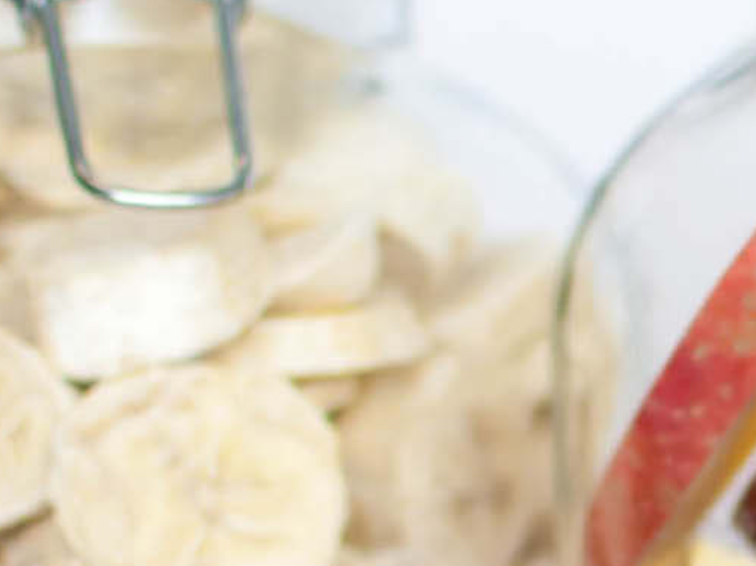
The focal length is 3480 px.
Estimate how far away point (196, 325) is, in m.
0.397
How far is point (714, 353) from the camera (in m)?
0.375
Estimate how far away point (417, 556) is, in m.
0.424
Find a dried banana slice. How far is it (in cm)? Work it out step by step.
Position in the image: (201, 494)
Edges: (59, 446), (340, 542)
Apparent size = √((340 − 59)² + (542 − 446)²) = 297 px
Actual size ≈ 3.4 cm
Distance from the camera = focal length × actual size / apparent size = 3480 × 3.4 / 297 = 39.8 cm
